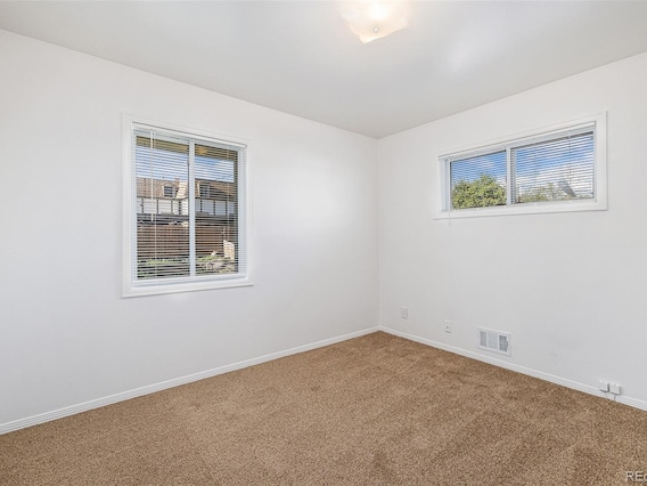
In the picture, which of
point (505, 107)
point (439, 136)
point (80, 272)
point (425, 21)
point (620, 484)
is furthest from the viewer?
point (439, 136)

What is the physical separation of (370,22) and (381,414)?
2578 millimetres

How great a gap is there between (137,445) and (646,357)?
138 inches

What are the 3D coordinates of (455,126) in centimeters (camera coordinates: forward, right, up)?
(357, 143, 126)

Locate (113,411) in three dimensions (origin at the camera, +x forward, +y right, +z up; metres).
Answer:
(2.51, -1.53, -1.23)

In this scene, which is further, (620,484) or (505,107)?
(505,107)

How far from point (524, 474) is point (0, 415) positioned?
10.5 ft

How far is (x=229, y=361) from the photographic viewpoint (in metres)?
3.21

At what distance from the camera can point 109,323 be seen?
262 centimetres

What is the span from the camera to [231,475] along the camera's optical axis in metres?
1.81

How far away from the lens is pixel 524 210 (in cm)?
302

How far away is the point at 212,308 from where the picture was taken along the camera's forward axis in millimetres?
3120

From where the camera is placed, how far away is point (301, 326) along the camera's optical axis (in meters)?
3.73

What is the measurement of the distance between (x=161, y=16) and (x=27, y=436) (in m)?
2.78

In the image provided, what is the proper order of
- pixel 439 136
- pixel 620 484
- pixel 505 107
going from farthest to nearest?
1. pixel 439 136
2. pixel 505 107
3. pixel 620 484

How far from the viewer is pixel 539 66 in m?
2.56

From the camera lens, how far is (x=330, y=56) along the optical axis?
2476 millimetres

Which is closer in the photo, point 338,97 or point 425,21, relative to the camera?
point 425,21

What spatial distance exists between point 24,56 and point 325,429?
3.21 meters

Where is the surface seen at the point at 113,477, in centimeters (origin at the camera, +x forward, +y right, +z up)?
(182, -111, -124)

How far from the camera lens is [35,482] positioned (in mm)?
1804

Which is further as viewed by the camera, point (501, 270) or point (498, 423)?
point (501, 270)

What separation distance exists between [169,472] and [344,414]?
1.13 metres
